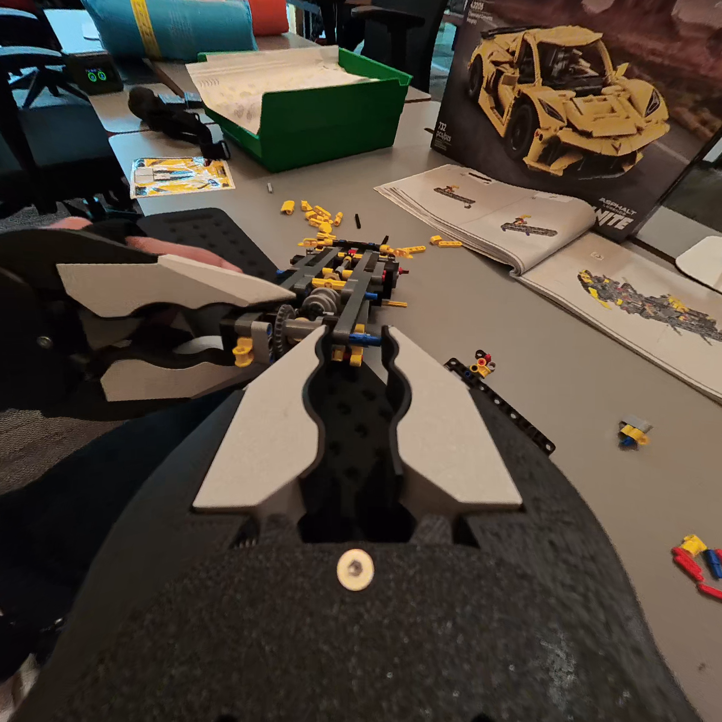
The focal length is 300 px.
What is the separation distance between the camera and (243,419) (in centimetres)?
8.4

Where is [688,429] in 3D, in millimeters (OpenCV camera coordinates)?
(285, 59, 264)

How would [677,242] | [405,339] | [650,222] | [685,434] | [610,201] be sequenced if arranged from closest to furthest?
[405,339] → [685,434] → [610,201] → [677,242] → [650,222]

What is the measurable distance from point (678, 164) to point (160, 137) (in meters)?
0.76

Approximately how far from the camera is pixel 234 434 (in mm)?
79

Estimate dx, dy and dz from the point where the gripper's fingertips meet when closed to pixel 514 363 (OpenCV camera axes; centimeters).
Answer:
(14.8, 1.8, 13.9)

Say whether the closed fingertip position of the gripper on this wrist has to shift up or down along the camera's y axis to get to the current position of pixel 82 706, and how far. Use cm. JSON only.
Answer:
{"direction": "down", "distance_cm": 5.8}

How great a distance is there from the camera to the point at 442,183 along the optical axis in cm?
50.6

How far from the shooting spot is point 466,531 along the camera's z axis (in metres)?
0.06

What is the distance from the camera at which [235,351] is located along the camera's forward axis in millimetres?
147

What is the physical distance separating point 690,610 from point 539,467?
0.24 m

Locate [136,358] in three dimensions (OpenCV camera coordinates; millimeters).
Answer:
(-114, -1, 155)

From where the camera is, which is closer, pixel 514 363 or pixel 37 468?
pixel 514 363

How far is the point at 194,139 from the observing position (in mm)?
516

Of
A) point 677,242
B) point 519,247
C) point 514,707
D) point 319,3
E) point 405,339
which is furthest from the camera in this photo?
point 319,3

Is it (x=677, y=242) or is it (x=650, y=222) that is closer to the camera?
(x=677, y=242)

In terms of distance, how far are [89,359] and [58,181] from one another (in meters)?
1.16

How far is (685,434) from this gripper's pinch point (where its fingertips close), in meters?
0.31

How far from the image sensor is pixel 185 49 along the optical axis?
2.546 feet

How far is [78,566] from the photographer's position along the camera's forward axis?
0.21m

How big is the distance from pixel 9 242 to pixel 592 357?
42.3cm

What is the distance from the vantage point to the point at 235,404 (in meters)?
0.09

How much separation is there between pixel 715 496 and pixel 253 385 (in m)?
0.34

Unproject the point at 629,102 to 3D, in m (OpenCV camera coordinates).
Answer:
(0.329, -0.316, 0.371)

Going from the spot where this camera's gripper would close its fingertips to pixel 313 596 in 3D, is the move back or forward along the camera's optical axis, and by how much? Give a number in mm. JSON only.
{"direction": "back", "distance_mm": 106}

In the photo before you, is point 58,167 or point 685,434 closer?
point 685,434

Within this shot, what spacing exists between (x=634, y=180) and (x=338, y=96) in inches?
16.81
